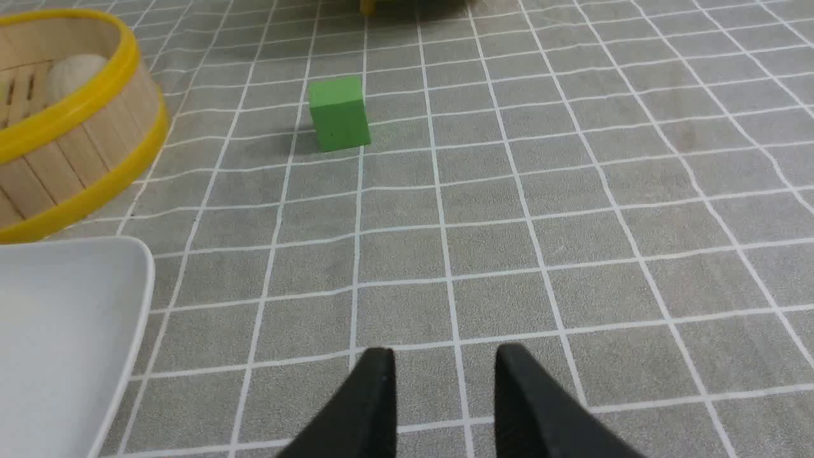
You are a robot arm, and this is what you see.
How wide is the green cube from the gripper's point of view in metres?
0.036
closer to camera: the white plate or the steamer?
white plate
distance from camera to the green cube in metres?
0.385
